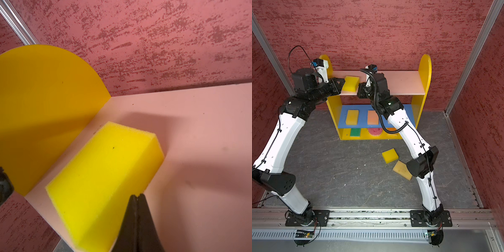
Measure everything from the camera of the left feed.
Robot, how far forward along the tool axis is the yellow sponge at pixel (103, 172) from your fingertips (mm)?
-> 20 mm
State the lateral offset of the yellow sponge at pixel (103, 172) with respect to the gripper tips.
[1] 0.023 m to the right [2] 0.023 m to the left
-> [2] 0.023 m to the left
